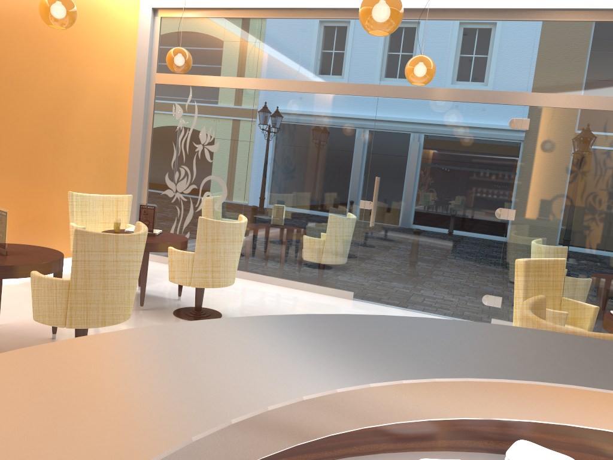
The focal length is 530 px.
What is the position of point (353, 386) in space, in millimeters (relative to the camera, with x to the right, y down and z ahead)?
(98, 325, 1107)

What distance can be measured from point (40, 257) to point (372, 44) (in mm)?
4381

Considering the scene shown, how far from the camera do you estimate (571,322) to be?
4622 mm

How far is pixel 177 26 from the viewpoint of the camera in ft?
23.8

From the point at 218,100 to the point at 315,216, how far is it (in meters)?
2.05

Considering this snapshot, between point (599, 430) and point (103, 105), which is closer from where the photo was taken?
point (599, 430)

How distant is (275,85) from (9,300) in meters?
3.91

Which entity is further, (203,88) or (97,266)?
(203,88)

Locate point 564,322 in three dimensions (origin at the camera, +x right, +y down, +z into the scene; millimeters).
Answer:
(1989, 712, 4088)

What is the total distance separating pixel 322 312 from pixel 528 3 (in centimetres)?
398

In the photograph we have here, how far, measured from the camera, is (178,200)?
7.41 m

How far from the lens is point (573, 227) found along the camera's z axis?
571cm

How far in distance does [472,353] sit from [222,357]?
67cm

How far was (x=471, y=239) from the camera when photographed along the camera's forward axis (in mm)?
6091

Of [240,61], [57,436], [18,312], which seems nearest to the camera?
[57,436]

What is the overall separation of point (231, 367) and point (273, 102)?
19.7ft

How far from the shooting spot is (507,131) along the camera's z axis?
588 cm

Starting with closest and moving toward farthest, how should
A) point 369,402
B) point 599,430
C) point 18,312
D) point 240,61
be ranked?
point 369,402
point 599,430
point 18,312
point 240,61

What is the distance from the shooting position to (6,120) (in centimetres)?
566

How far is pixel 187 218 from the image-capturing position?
24.2 feet

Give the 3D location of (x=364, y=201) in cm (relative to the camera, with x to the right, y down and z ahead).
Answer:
(71, -35, 649)

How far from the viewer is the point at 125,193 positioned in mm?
7600

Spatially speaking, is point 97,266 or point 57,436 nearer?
point 57,436
